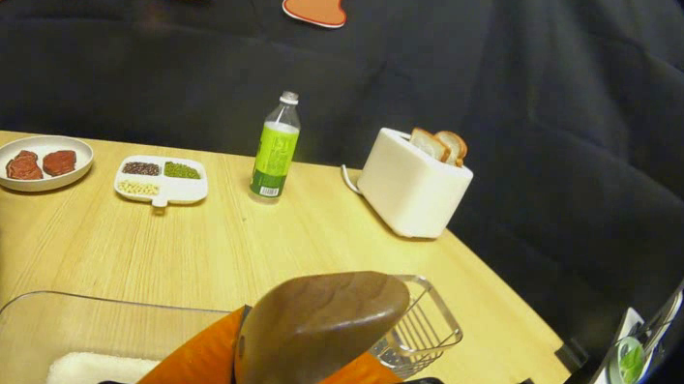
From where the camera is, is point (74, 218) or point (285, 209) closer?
point (74, 218)

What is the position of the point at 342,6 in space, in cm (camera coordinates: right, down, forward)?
(2.8, -47.7, 59.7)

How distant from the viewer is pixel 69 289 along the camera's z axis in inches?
8.02

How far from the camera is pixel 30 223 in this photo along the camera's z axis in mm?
241

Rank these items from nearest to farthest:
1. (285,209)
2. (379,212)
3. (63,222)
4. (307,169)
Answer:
(63,222) → (285,209) → (379,212) → (307,169)

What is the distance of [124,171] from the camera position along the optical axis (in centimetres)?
41.3

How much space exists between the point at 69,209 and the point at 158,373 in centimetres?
38.3

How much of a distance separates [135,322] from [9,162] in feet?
1.428

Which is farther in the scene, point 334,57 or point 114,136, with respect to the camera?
point 334,57

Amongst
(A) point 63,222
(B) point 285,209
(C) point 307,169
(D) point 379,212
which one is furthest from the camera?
(C) point 307,169

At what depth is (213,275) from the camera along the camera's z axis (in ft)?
1.038

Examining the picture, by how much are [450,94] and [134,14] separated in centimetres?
85.5

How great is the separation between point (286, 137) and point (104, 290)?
34.9 centimetres

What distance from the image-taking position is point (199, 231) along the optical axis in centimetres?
37.8

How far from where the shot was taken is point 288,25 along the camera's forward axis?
1.885ft

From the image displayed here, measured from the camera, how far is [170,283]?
278mm

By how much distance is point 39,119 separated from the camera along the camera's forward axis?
0.423m

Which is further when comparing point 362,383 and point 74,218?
point 74,218

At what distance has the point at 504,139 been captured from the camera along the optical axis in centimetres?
79.4

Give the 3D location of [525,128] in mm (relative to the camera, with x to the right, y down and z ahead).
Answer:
(526, -184, 740)

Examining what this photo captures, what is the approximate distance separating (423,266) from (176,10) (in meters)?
0.708

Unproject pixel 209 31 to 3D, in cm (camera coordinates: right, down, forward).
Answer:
(-25.2, -37.5, 51.1)

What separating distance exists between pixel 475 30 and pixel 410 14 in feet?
0.872
